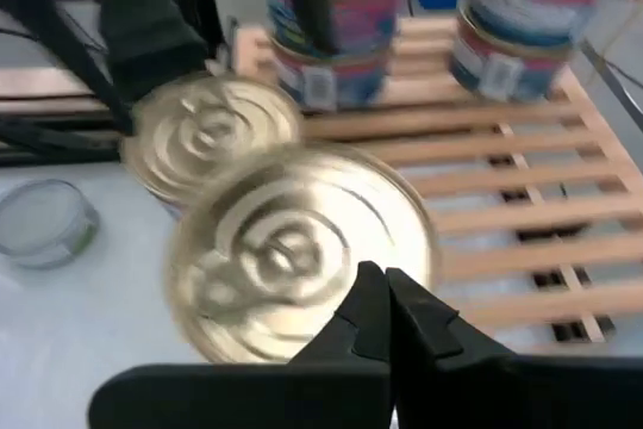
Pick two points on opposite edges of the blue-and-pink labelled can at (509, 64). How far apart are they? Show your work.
Actual size: about 7.0 cm
Endpoints: (454, 46), (554, 79)
Size in the image = sqrt((554 - 454)^2 + (79 - 46)^2) = 105 px
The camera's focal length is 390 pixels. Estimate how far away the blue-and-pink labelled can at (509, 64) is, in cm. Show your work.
Distance from the camera = focal length * actual size / size in the image = 390 * 7.0 / 105 = 26.0 cm
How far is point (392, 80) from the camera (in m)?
0.277
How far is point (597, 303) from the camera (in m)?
0.192
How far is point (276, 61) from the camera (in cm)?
24.5
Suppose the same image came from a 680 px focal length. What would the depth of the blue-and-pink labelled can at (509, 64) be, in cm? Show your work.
Distance from the camera = focal length * actual size / size in the image = 680 * 7.0 / 105 = 45.3 cm
